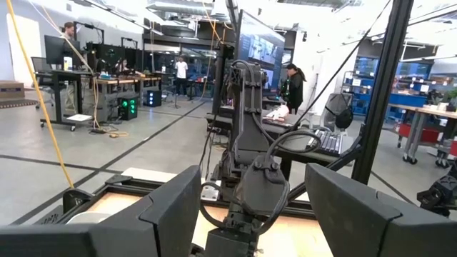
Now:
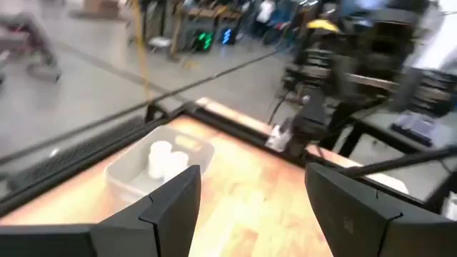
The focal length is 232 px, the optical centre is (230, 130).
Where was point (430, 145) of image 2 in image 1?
[338, 155]
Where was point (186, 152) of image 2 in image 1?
hidden
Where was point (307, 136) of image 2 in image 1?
[237, 178]
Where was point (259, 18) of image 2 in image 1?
[178, 76]
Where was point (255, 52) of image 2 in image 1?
[182, 108]
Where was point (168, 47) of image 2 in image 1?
[90, 121]
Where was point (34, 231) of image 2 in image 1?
on the gripper
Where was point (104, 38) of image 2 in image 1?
[7, 126]
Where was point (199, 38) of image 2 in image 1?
[123, 106]
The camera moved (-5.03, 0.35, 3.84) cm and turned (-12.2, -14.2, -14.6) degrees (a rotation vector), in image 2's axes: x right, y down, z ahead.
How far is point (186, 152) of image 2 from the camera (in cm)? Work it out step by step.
Same point in image 1: hidden, so can't triangulate
Depth by eye ≈ 51.7 cm
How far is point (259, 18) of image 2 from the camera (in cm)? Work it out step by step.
Same point in image 1: (178, 76)
Lens distortion: small
With the camera's turn undone = (178, 76) rotated by (12.2, 14.2, 14.6) degrees = (257, 17)
Parallax in x = 257 − 259 = -2 px, too small to triangulate
Depth by eye ≈ 548.0 cm
